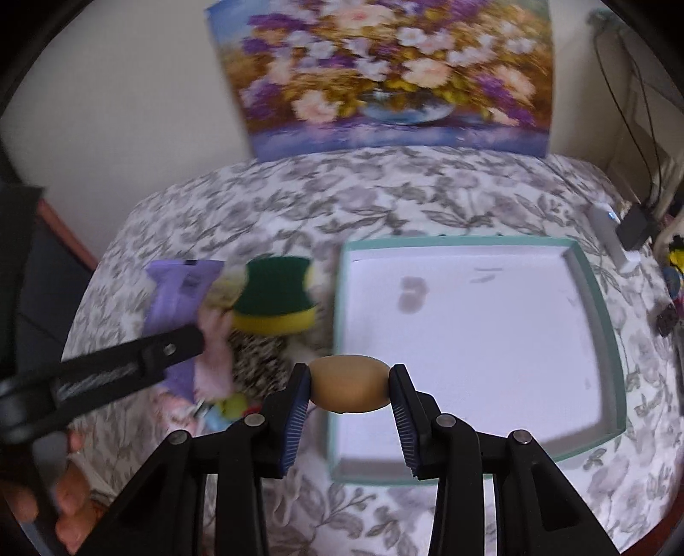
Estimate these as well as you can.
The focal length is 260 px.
Q: Looking at this photo, what's the depth of the spot at [285, 292]?
A: Roughly 24.0 cm.
Q: I'm trying to figure out if the spot at [493, 282] or the spot at [308, 445] is closer to the camera. Which?
A: That would be the spot at [308, 445].
Q: Please identify which of the tan oval sponge seen at [349, 389] and the spot at [352, 454] is nearest the camera.
A: The tan oval sponge seen at [349, 389] sits closer.
Q: Please determine how far apart the spot at [493, 282] and the tan oval sponge seen at [349, 389] are.
A: My estimate is 22.4 cm.
